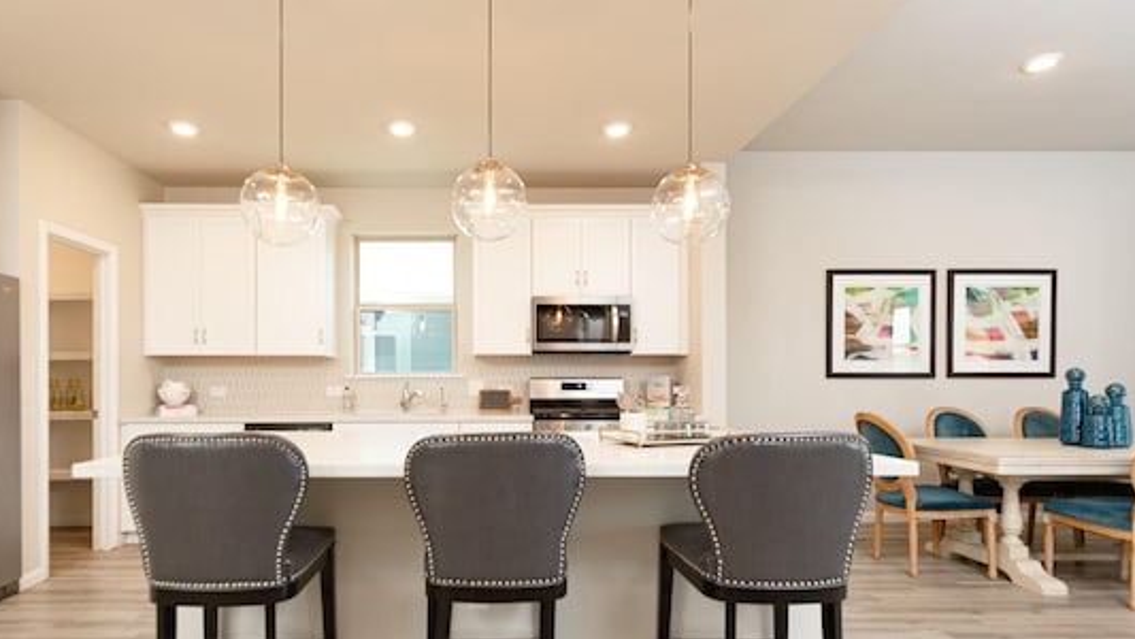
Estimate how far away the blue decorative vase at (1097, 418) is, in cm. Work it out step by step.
Edge pixels: (1097, 394), (1095, 448)
Actual size ≈ 29.5 cm
Size in pixels = sqrt((1097 - 1095)^2 + (448 - 394)^2) = 54 px
Focal length ≈ 690 px
Depth = focal length * actual size / size in pixels = 690 * 29.5 / 54 = 376.9 cm
